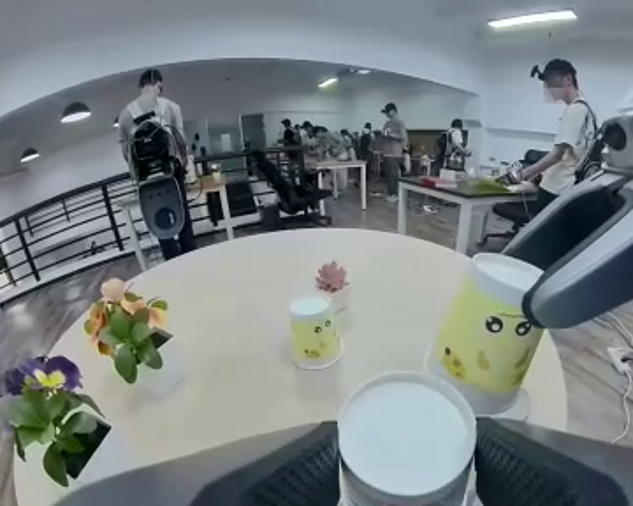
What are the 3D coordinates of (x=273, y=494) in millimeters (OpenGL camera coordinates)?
(-15, -58, -52)

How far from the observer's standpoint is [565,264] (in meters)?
0.084

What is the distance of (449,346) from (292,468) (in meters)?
0.112

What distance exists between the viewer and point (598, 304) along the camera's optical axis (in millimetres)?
69

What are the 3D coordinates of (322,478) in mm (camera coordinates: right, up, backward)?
(-3, -72, -69)

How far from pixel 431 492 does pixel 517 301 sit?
3.67 inches

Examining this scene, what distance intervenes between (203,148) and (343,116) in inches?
101.95

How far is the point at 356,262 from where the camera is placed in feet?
2.147

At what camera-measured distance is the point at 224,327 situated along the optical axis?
0.460 m

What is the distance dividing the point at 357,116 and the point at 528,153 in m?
3.496

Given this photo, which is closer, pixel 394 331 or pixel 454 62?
pixel 394 331

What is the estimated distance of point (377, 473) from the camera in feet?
0.213

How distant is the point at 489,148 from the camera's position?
433.2 cm

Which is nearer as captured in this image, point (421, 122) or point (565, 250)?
point (565, 250)

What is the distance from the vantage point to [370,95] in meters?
5.009

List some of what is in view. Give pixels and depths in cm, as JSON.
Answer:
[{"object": "pale cup", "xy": [407, 466], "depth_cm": 6.4}]

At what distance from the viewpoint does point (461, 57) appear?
382.3cm

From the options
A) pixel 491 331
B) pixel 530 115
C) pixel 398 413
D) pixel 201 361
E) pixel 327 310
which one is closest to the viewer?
pixel 398 413
